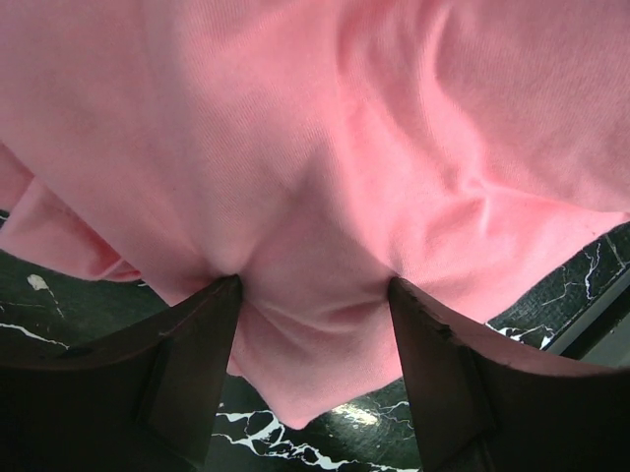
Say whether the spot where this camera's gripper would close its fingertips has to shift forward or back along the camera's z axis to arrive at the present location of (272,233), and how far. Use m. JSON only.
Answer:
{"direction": "back", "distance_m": 0.030}

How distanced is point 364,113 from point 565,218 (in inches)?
3.78

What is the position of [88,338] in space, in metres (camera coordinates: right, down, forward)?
(-0.089, 0.039, 0.148)

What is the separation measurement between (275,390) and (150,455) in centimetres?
7.8

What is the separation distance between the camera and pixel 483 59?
10.3cm

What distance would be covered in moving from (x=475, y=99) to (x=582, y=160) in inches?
1.70

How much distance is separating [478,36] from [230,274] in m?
0.101

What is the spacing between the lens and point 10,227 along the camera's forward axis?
100mm

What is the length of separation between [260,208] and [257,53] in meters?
0.042

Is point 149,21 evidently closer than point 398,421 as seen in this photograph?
Yes

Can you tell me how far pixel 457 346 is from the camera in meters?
0.083

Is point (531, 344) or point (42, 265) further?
point (531, 344)

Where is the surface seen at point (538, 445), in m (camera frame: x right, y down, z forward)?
(0.033, 0.031, 0.057)

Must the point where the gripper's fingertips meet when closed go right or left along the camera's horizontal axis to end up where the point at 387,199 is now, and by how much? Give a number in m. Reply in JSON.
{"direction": "right", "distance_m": 0.024}

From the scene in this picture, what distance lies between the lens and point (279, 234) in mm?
120

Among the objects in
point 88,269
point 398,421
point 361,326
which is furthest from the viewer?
point 398,421

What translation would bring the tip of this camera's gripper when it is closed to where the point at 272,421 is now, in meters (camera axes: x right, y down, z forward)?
(-0.021, 0.075, 0.049)

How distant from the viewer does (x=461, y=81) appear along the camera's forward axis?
106mm

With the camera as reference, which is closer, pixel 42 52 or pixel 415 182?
pixel 42 52

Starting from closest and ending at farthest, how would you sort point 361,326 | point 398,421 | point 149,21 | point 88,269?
point 149,21
point 88,269
point 361,326
point 398,421

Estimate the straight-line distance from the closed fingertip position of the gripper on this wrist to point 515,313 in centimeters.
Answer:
14.3

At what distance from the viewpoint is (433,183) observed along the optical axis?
12.5 centimetres

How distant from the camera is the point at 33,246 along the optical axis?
102 mm

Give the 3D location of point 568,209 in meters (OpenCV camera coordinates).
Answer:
(0.097, -0.011, 0.146)

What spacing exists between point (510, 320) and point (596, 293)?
6.7 cm

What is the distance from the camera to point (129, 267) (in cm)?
11.5

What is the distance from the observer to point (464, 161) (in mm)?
122
